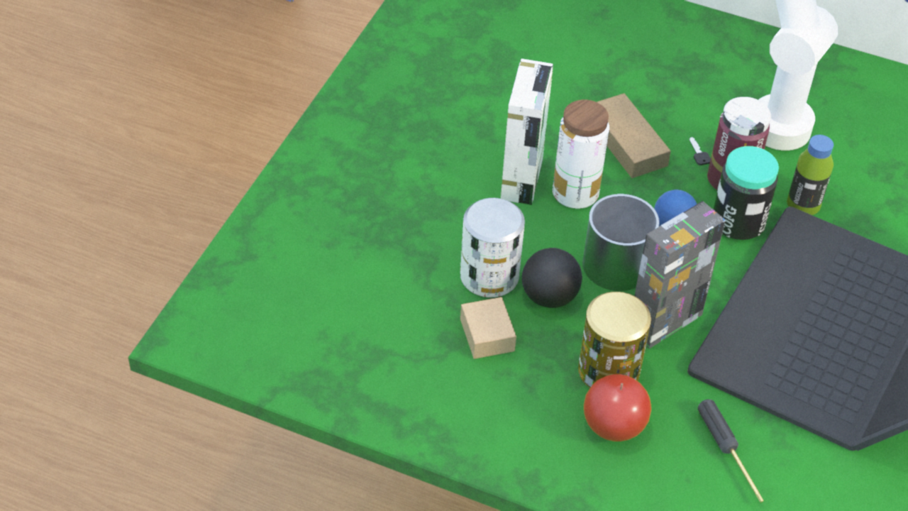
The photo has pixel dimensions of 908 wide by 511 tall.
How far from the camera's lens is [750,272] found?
1977 mm

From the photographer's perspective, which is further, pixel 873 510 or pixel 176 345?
pixel 176 345

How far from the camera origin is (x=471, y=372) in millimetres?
1870

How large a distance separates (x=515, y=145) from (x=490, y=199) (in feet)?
0.350

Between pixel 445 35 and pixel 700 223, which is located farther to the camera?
pixel 445 35

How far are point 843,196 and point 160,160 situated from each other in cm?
152.0

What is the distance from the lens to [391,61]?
2235 mm

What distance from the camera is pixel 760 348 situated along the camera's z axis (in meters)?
1.896

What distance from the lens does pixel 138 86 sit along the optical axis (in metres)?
3.263

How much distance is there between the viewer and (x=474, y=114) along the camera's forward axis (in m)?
2.168

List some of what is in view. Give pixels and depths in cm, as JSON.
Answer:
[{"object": "box", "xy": [488, 328], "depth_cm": 187.8}, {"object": "jar", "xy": [580, 153], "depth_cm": 197.4}]

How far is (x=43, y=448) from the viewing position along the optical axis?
104.63 inches

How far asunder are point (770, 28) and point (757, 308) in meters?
0.558

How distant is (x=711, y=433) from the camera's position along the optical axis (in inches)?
71.66

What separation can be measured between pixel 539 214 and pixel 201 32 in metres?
1.551

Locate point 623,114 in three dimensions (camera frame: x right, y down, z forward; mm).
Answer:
(231, -193, 2135)

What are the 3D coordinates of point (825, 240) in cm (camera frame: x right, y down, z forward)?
(48.0, -1.9, 201.8)
